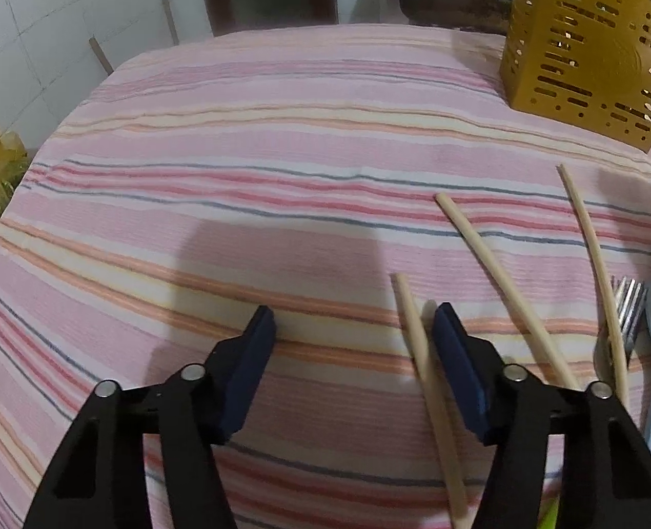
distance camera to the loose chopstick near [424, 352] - 11 cm
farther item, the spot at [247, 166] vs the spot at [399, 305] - the spot at [247, 166]
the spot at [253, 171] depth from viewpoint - 17 cm
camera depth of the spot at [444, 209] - 14 cm
